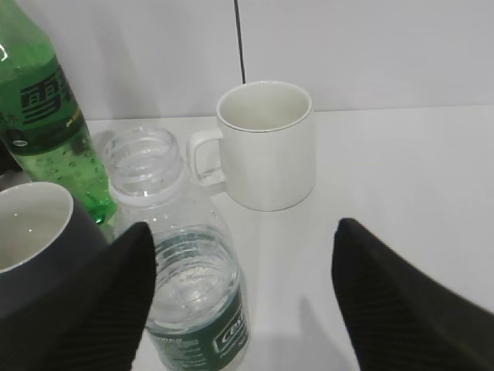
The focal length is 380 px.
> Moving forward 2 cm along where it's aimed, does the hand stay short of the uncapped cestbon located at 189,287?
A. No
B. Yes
B. Yes
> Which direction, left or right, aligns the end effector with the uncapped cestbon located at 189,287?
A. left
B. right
A. left
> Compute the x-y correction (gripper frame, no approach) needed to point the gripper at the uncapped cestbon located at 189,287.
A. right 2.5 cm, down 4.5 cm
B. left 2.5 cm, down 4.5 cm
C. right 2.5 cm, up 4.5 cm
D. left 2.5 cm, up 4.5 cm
B. left 2.5 cm, down 4.5 cm
